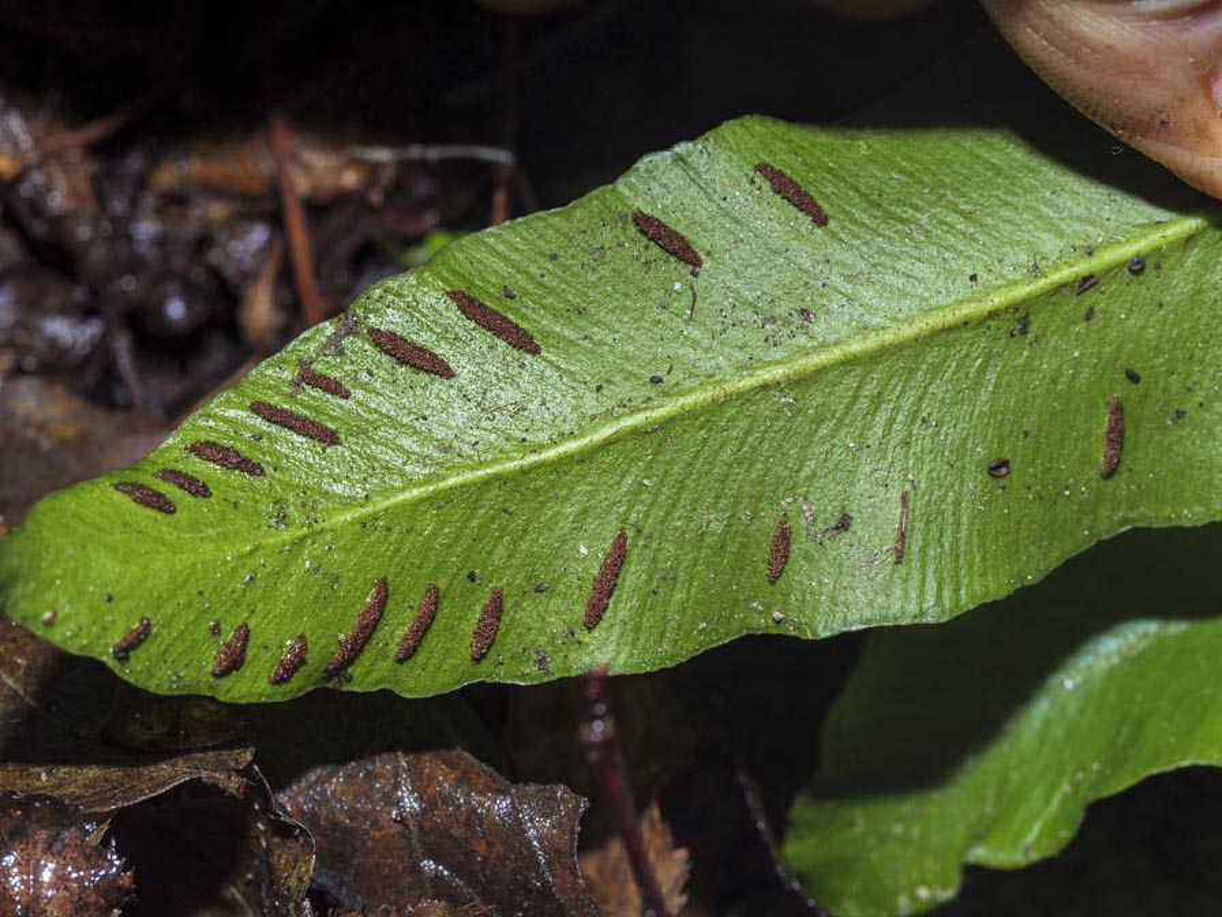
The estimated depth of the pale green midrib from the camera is 0.15 metres.
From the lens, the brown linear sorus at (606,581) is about 0.15 metres away.
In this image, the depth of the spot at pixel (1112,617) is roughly 0.17 metres.
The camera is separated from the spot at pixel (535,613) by 0.15 metres.
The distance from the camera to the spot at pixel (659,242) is 0.15 metres.
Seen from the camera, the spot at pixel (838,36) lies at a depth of 0.20 metres.
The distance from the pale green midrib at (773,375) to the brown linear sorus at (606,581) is 0.02 metres.
